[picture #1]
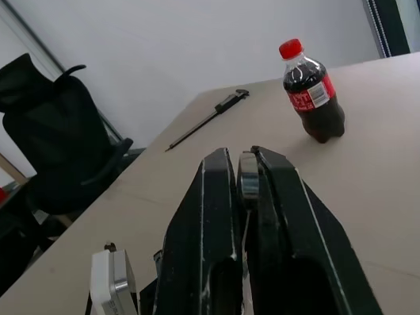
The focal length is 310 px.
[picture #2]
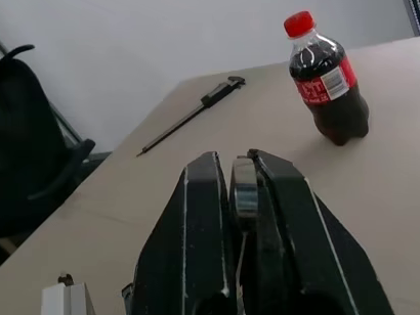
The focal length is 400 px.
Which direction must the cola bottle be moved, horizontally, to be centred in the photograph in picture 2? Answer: left
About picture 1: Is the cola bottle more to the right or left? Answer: right
